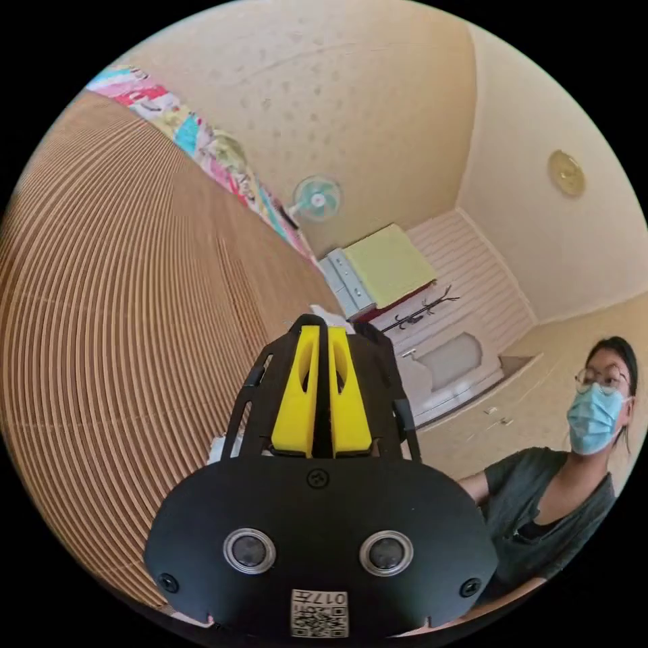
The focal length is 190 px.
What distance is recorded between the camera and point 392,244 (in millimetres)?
2223

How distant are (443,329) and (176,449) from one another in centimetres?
270.7

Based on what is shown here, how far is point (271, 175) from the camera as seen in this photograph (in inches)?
44.68

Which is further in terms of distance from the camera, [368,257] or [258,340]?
[368,257]

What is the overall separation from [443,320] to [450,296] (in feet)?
1.163

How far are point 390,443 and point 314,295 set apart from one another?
0.835 metres

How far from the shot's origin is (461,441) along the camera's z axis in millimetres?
980

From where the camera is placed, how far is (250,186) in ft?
2.752

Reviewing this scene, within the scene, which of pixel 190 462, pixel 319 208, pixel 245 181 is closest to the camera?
pixel 190 462

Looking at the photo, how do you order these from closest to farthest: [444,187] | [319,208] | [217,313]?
[217,313] → [319,208] → [444,187]

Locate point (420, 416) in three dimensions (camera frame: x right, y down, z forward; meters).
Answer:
(1.223, 1.130, 2.215)

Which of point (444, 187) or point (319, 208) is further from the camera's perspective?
point (444, 187)

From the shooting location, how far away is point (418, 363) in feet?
7.551

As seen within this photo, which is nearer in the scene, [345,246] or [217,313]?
[217,313]

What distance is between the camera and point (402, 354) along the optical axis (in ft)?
7.757

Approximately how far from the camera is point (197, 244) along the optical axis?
0.283m

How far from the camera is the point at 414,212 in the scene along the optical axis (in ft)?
7.126

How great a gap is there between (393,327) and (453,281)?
3.700ft

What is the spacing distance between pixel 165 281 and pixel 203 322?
79mm

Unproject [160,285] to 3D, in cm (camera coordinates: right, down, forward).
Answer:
(-21.1, -5.7, 18.2)

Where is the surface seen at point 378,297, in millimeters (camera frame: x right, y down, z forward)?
(594, -403, 2187)

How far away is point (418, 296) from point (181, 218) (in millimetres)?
2570

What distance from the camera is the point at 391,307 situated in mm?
2351
